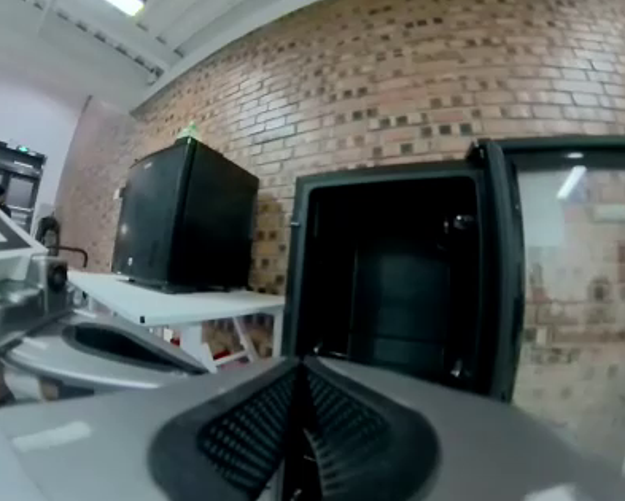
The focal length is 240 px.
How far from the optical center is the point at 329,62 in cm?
98.5

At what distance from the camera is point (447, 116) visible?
0.733 m

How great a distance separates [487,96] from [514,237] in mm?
755

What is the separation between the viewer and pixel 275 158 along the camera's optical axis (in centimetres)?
104.8

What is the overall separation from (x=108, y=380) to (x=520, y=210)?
17.47 inches

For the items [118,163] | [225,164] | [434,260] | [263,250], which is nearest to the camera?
[434,260]

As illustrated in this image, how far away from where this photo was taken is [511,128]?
24.77 inches

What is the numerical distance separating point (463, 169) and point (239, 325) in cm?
72.6

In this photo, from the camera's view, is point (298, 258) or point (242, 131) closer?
point (298, 258)

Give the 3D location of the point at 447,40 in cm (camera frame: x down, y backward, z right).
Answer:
(-87.2, -74.2, 57.9)

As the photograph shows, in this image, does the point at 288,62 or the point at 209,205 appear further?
the point at 288,62

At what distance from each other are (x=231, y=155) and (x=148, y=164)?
0.528 metres

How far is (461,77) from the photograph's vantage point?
0.714 meters

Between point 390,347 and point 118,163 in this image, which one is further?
point 118,163

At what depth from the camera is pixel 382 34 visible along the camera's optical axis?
87.8cm

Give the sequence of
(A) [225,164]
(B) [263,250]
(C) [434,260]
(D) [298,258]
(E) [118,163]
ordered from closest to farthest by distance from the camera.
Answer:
1. (D) [298,258]
2. (C) [434,260]
3. (A) [225,164]
4. (B) [263,250]
5. (E) [118,163]

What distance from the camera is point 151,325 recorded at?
352mm

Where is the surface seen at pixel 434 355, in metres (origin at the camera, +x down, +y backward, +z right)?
(0.293, -0.609, 0.344)

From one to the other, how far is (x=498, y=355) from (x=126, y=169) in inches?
111.22

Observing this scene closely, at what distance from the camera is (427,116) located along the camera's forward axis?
0.766m

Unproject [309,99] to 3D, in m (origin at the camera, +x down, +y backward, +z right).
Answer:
(-0.704, -1.011, -0.009)

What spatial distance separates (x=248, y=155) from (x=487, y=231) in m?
1.092

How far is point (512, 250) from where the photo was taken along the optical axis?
268 mm
